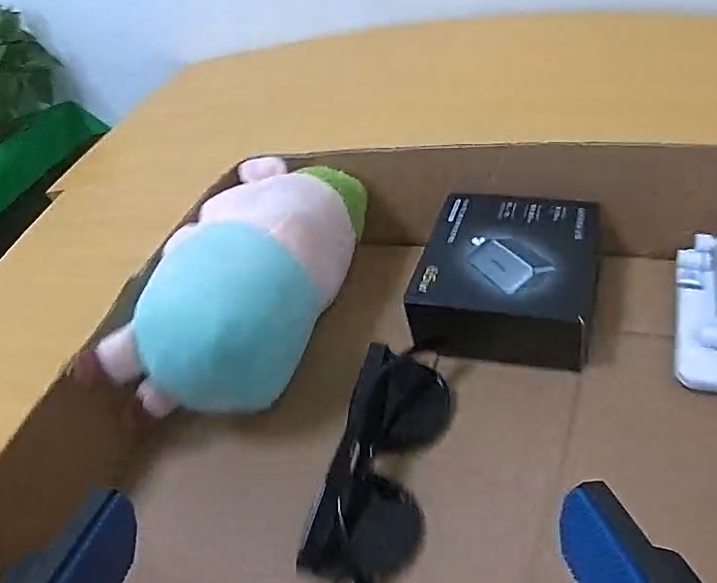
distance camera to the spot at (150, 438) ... 35.9 cm.
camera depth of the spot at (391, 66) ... 69.7 cm.
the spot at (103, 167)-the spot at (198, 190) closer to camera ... The spot at (198, 190).
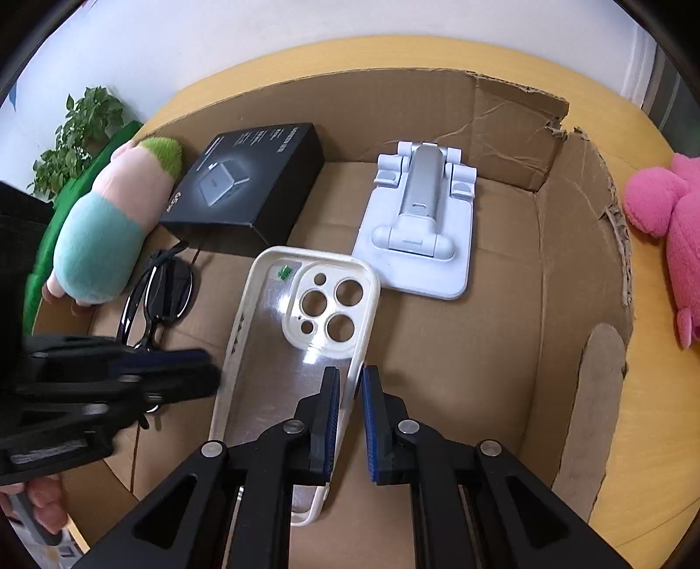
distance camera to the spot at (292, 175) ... 16.0 cm.
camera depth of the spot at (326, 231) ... 17.3 cm.
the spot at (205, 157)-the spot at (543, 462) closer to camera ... The spot at (543, 462).
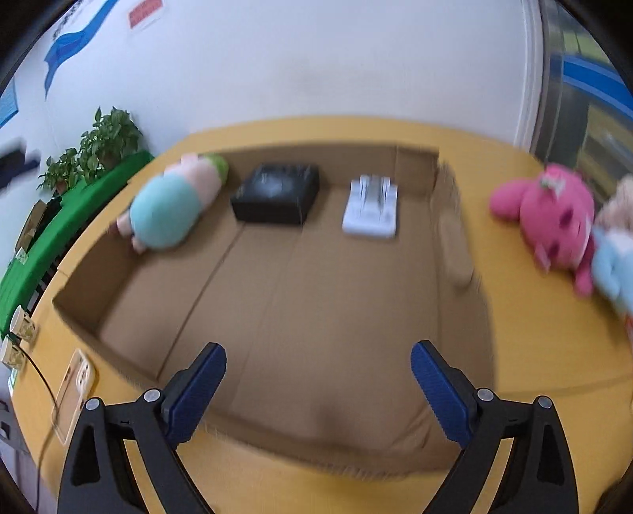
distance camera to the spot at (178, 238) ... 28.0 cm.
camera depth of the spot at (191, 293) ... 25.4 cm.
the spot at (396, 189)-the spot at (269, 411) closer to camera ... The spot at (269, 411).
